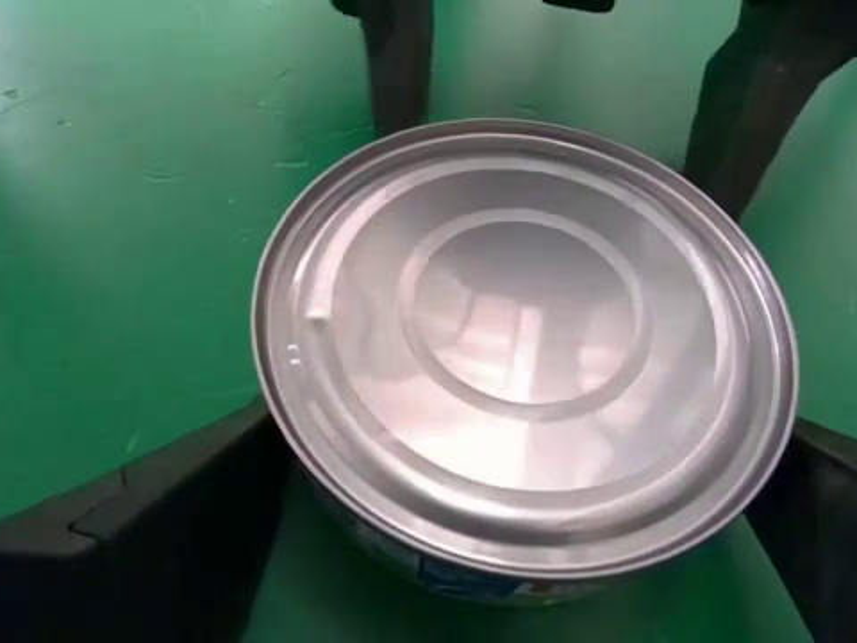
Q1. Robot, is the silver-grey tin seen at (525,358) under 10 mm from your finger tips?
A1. No.

